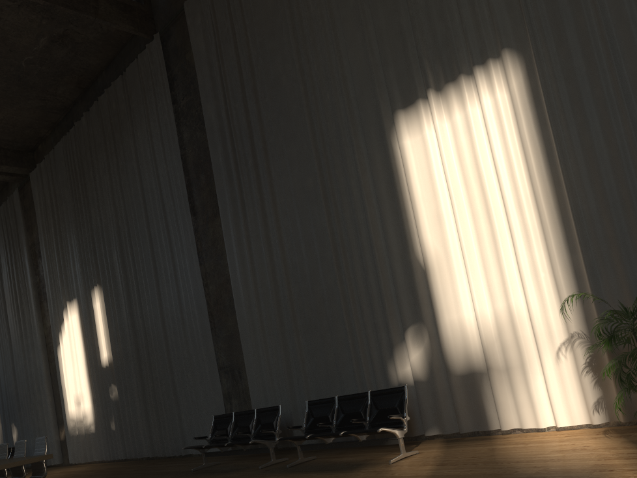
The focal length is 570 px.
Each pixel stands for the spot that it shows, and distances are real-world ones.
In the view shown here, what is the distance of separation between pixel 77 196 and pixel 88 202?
23.3 inches

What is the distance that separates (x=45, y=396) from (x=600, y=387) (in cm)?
1587

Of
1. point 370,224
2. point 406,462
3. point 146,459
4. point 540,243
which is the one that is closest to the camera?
point 406,462

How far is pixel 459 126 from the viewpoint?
291 inches

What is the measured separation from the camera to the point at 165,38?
12.6 m

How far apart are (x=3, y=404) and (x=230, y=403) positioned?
1297 cm

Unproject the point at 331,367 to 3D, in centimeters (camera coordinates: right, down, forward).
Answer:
(20, 198, 869)

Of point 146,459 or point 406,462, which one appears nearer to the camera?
point 406,462

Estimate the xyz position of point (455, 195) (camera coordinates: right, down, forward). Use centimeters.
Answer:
(172, -54, 731)

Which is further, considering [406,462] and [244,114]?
[244,114]

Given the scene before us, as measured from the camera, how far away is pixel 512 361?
6.66m

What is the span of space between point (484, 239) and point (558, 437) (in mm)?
2444

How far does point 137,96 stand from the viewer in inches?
515

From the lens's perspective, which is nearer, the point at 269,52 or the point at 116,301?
the point at 269,52

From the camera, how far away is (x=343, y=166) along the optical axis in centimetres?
873

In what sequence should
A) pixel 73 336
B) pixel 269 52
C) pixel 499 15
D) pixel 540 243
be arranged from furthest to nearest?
pixel 73 336 > pixel 269 52 > pixel 499 15 > pixel 540 243

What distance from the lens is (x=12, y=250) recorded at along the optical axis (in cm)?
1854

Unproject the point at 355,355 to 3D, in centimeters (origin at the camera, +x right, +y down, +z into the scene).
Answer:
(56, 173, 835)

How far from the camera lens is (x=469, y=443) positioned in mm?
6674

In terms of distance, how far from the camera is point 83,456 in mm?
14749

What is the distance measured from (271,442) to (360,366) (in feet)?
5.64

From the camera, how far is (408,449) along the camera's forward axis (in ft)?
23.1

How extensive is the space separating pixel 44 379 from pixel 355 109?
1334 cm
